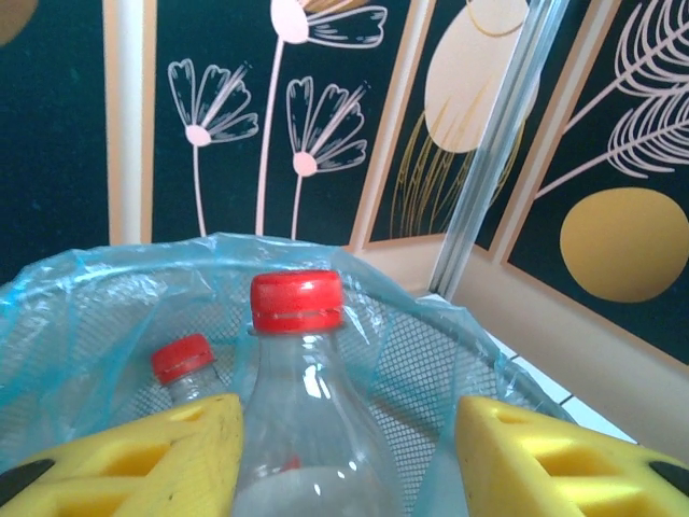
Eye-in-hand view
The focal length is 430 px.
<question>Quick one: depth of the red-cap bottle seen at [296, 302]?
A) 2.7 inches
B) 4.8 inches</question>
<answer>B) 4.8 inches</answer>
<question>Can you measure the red-cap bottle seen at [296, 302] to the point at [323, 175]?
A) 10.4 inches
B) 19.2 inches</question>
<answer>B) 19.2 inches</answer>
<question>Depth to the point at [579, 176], please.
A) 47.8 inches
B) 26.9 inches</question>
<answer>B) 26.9 inches</answer>
<question>Pick the farther one: the point at [68, 421] or the point at [431, 49].
A) the point at [431, 49]
B) the point at [68, 421]</question>
<answer>A) the point at [431, 49]</answer>
